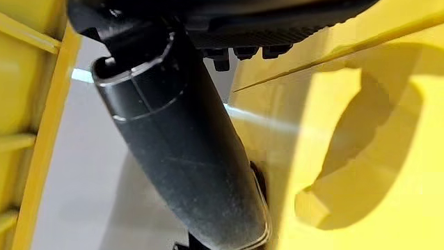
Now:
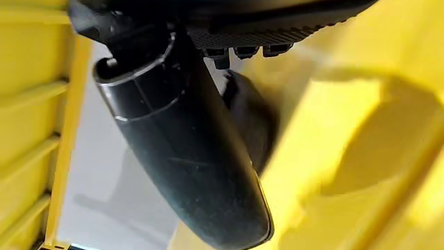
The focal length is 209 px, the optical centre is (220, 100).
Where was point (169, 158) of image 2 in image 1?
on the gripper
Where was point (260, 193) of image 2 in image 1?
on the gripper
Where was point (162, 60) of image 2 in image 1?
on the gripper
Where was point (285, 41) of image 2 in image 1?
on the gripper
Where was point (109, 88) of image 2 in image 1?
on the gripper
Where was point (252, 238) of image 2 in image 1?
on the gripper
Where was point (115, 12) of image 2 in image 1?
on the gripper
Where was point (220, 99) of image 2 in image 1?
on the gripper
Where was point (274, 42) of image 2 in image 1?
on the gripper
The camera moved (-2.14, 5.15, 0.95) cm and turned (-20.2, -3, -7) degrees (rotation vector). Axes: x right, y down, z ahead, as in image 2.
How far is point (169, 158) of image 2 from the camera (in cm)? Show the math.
Match in image 1: it moves with the camera, so can't triangulate
Depth by eye ≈ 6.7 cm
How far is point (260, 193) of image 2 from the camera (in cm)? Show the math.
Match in image 1: it moves with the camera, so can't triangulate
Depth by eye ≈ 9.3 cm
